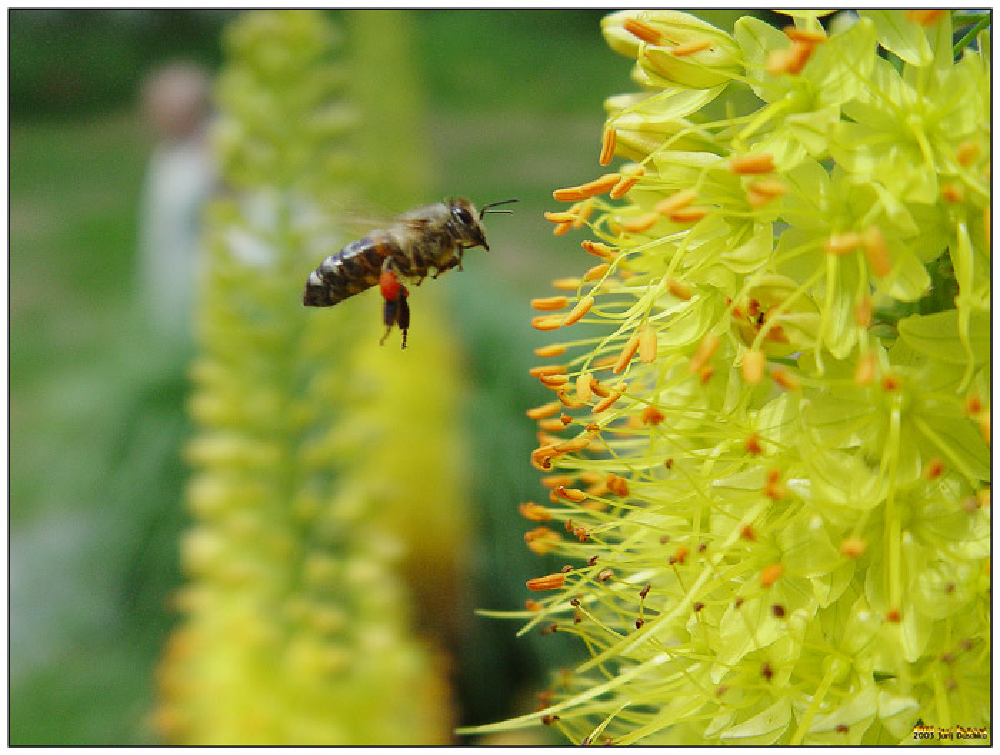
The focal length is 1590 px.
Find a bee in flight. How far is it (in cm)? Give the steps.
Position in the image: (402, 258)
Endpoints: (305, 303), (516, 200)
Size in pixels = √((516 − 305)² + (303 − 200)²) = 235 px
Physical size ≈ 1.7 cm
Distance = focal length × physical size / size in pixels = 1590 × 1.7 / 235 = 11.5 cm
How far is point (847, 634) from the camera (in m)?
0.09
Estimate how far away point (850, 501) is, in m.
0.09
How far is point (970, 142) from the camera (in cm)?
8.4
